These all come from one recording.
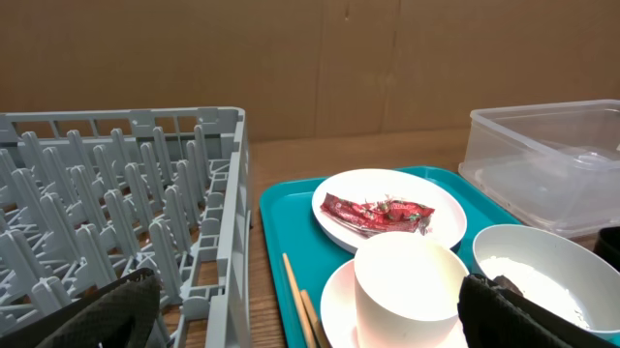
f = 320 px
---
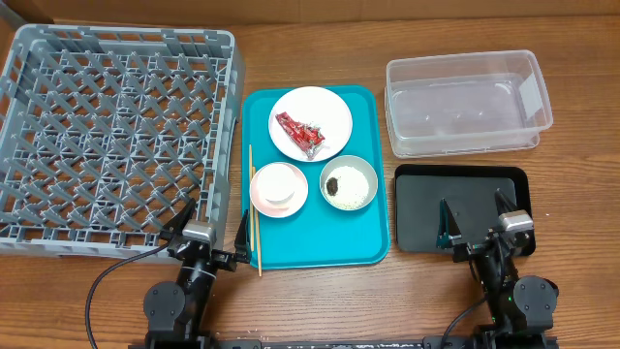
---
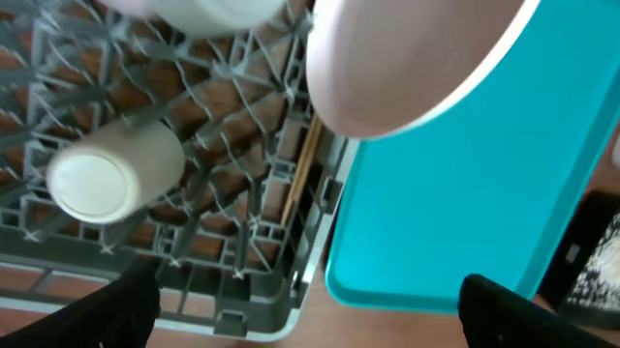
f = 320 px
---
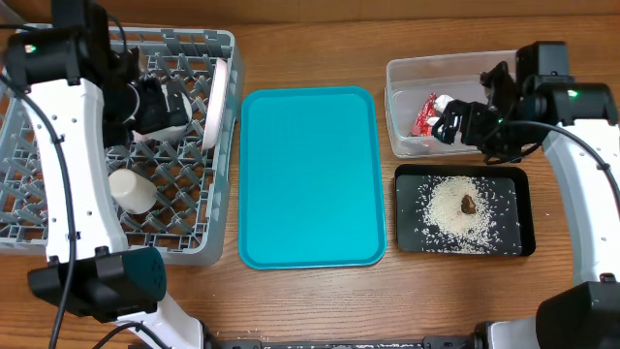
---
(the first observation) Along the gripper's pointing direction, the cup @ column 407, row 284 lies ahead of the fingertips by 81 mm.
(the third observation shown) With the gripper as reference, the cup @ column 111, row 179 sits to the left.
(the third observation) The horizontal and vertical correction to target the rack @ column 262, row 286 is 52 mm left and 187 mm down.
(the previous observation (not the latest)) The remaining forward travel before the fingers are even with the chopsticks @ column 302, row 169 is 218 mm.
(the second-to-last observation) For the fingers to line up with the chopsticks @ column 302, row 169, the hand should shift 8 mm left.
